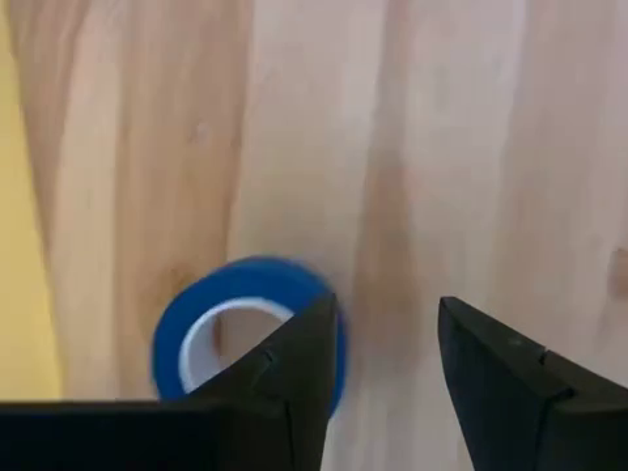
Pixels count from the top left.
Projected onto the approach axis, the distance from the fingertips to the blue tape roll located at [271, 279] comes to 2.4 cm.
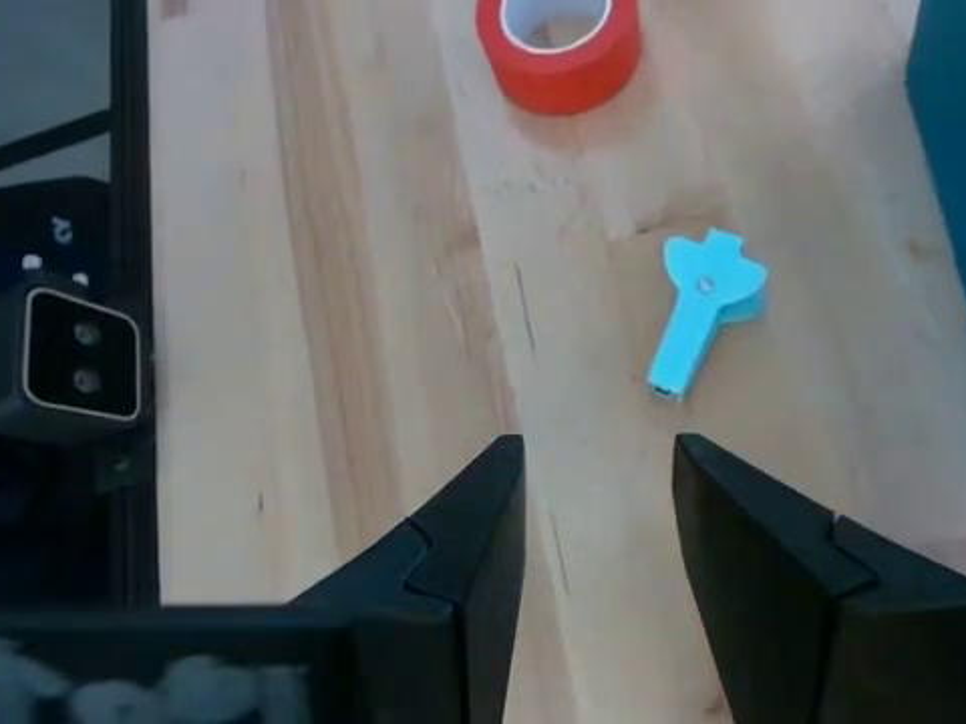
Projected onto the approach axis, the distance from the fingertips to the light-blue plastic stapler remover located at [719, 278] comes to 10.2 cm.
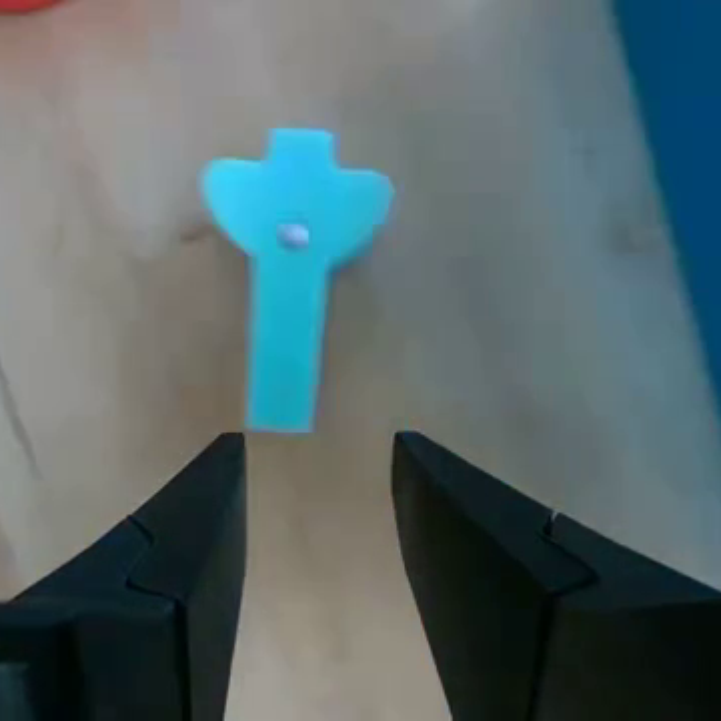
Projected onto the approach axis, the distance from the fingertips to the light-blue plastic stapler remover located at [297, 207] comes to 2.2 cm.
